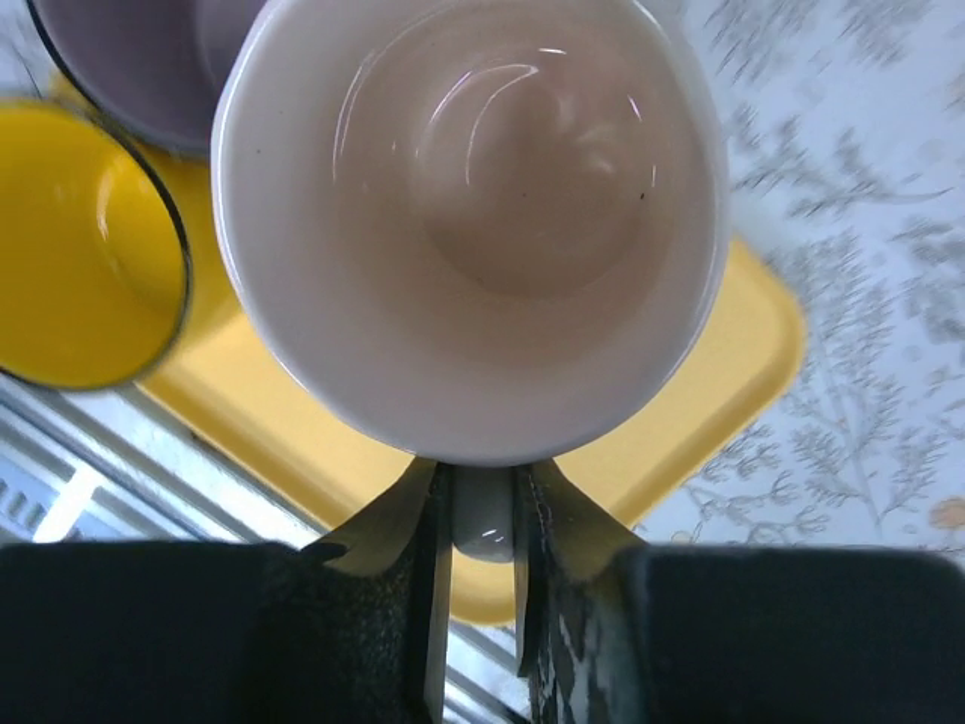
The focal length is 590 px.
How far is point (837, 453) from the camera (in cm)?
27.6
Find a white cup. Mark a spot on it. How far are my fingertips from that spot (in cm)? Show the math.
Where the fingertips would meet: pixel (485, 442), depth ~ 14.9 cm
White cup: pixel (471, 195), depth ~ 15.7 cm
Forward = object depth - fingertip depth = 15.7 - 14.9 = 0.8 cm
Right of the fingertips ~ -0.4 cm
Down from the fingertips ~ -6.5 cm
Distance = sqrt(forward**2 + right**2 + down**2) = sqrt(0.8**2 + (-0.4)**2 + (-6.5)**2) = 6.6 cm
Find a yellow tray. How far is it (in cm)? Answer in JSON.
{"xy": [226, 385], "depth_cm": 27.6}
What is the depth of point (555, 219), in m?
0.156
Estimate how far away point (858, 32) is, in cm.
22.1
